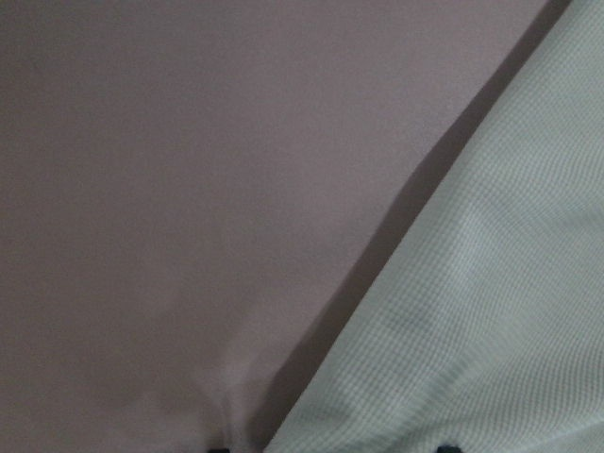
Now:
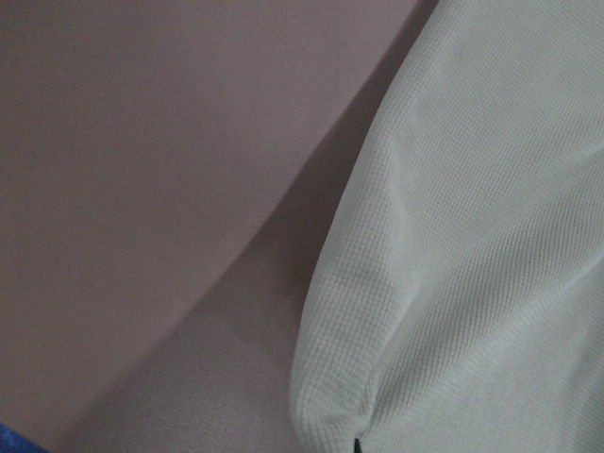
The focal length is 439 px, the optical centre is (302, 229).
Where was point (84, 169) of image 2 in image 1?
[34, 304]
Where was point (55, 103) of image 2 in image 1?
[1, 219]
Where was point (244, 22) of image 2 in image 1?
[253, 114]
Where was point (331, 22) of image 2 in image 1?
[362, 113]
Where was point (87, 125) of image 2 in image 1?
[42, 247]
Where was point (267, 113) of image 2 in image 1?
[277, 227]
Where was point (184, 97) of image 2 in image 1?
[171, 209]
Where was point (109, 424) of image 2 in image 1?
out of view
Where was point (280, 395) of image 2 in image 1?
out of view
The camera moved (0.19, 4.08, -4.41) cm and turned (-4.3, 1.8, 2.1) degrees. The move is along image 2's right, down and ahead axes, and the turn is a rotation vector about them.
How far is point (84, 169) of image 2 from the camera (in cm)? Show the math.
Same point in image 1: (34, 304)
Lens distortion: small
With the camera's turn undone = (34, 304) rotated by (4.3, -1.8, -2.1) degrees = (20, 282)
Shift in y = 282 - 169 = 113 px
Pixels from centre = 282 - 229 = 53 px
Depth = (focal length × move down - pixels from centre × move ahead) / shift = (439 × 4.08 - 53 × (-4.41)) / 113 = (1791.12 - (-233.73)) / 113 = 2024.85 / 113 = 17.9 cm
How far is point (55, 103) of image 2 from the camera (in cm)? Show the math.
Same point in image 1: (1, 219)
Lens distortion: small
With the camera's turn undone = (1, 219) rotated by (4.3, -1.8, -2.1) degrees = (-22, 197)
Shift in y = 197 - 103 = 94 px
Pixels from centre = 197 - 229 = -32 px
Depth = (focal length × move down - pixels from centre × move ahead) / shift = (439 × 4.08 - (-32) × (-4.41)) / 94 = (1791.12 - 141.12) / 94 = 1650 / 94 = 17.6 cm
